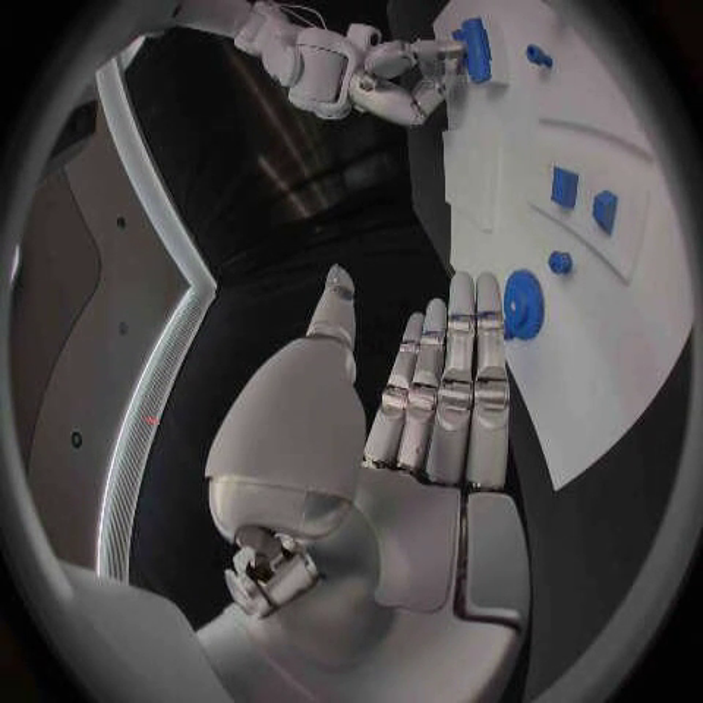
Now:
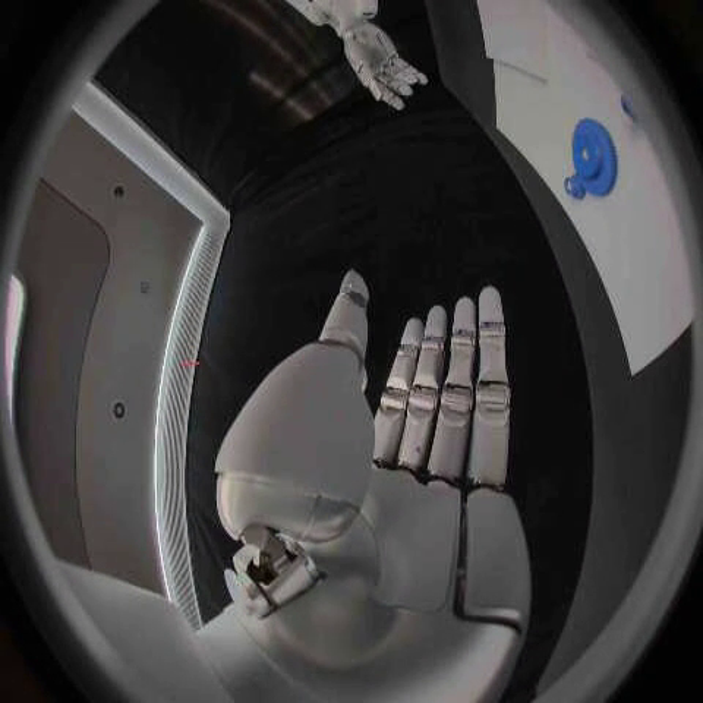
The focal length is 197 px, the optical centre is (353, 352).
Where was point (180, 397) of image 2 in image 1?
[138, 452]
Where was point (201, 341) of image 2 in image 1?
[167, 404]
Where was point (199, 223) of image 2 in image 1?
[187, 285]
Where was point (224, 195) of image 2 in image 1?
[215, 266]
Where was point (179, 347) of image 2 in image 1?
[144, 402]
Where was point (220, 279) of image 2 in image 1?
[196, 346]
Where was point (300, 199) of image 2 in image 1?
[283, 293]
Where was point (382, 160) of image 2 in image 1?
[360, 271]
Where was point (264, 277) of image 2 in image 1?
[238, 360]
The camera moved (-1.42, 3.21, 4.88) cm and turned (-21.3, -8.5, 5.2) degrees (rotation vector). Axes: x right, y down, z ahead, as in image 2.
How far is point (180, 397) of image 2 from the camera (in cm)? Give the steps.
Same point in image 1: (138, 452)
Lens distortion: too large to triangulate
Estimated depth ≈ 98.8 cm
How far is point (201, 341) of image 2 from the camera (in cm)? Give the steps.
Same point in image 1: (167, 404)
Lens distortion: too large to triangulate
Estimated depth ≈ 114.0 cm
